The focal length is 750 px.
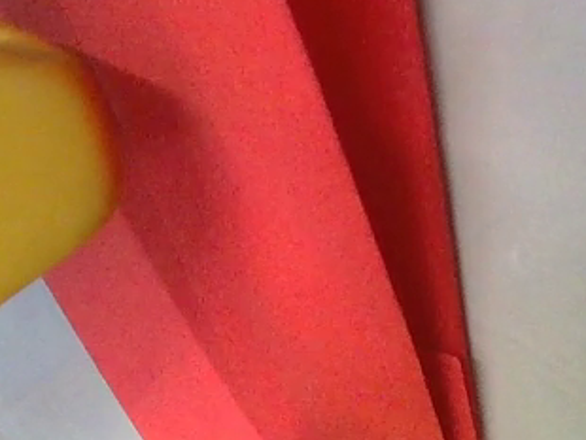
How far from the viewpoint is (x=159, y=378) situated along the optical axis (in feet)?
0.377

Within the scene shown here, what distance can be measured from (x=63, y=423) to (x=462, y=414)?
12.1 centimetres

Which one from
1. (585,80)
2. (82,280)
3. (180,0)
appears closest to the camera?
(585,80)

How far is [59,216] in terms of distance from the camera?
6.5 cm

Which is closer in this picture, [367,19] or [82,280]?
[367,19]

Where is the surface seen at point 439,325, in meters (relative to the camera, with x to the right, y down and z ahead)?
(0.013, 0.010, 0.067)

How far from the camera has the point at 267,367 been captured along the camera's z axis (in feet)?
0.299

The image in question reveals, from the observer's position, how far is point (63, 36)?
0.097 metres

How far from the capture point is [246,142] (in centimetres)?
7.7

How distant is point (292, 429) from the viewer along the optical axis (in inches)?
3.61

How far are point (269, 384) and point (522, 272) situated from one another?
0.137ft

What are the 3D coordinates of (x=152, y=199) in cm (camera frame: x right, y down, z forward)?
(-1.8, -0.3, 9.7)

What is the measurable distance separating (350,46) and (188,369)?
2.40 inches

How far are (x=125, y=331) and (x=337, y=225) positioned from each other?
5.9 centimetres

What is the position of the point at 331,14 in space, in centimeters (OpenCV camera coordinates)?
(0.3, -1.7, 6.3)

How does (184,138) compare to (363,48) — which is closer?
(363,48)

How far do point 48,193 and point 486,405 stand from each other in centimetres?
4.3

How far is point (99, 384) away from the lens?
5.52 inches

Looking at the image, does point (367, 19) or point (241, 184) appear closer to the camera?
point (367, 19)

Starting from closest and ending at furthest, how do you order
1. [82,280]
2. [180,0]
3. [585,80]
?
[585,80], [180,0], [82,280]

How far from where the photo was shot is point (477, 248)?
6.3cm

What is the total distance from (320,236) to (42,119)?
0.094 feet

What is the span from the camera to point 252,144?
7.6 centimetres
